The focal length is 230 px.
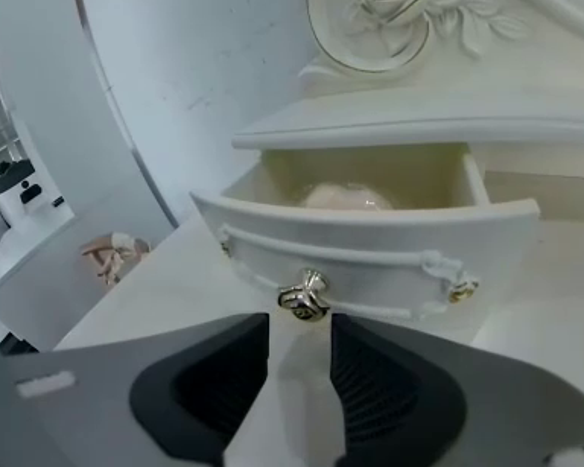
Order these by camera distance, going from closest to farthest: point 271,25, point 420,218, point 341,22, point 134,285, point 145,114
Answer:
point 420,218, point 341,22, point 134,285, point 271,25, point 145,114

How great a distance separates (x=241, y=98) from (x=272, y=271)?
34.0 cm

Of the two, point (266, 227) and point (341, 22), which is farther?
point (341, 22)

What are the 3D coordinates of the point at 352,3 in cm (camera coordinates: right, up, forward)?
(5.5, 21.4, 15.0)

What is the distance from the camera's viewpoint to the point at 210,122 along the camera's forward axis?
1.353 feet

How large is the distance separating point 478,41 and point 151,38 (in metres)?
0.564

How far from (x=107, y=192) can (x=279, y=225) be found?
2.409 ft

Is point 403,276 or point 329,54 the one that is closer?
point 403,276

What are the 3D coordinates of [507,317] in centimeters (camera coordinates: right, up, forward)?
(12.2, -5.1, 9.9)

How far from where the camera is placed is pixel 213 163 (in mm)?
486

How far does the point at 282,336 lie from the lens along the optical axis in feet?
0.451

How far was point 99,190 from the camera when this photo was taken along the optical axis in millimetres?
561

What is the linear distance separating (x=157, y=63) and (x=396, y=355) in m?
0.600

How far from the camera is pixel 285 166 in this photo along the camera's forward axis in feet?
0.559

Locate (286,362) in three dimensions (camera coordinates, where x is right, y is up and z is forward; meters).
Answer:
(-0.003, -0.074, 0.124)

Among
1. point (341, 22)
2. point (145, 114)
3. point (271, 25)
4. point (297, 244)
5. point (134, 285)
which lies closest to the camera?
point (297, 244)

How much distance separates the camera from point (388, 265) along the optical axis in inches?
3.66

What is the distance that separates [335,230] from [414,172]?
7.6 centimetres

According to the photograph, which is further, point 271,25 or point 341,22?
point 271,25

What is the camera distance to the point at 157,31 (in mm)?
324

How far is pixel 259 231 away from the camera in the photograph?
0.368ft

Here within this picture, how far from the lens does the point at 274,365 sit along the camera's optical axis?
0.125 metres

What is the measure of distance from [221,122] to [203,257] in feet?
0.979
